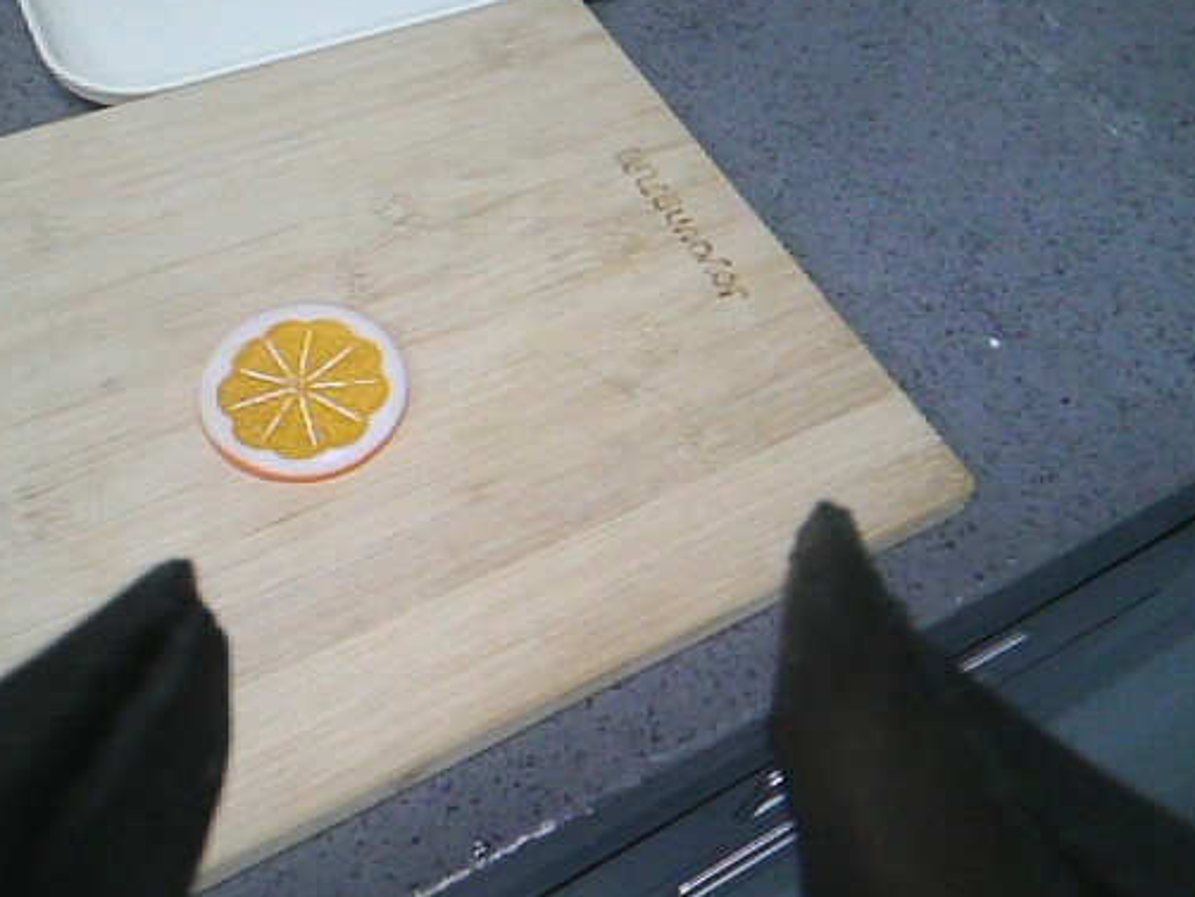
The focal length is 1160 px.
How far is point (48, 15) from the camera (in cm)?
42.5
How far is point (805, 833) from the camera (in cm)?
10.3
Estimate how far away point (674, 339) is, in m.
0.346
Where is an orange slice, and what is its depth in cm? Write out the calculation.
Position in the image: (305, 384)
Endpoints: (201, 391), (405, 391)
Span in the image = 405 - 201 = 204 px
Physical span: about 5.6 cm
Distance = focal length * physical span / span in the image = 1160 * 5.6 / 204 = 31.8 cm
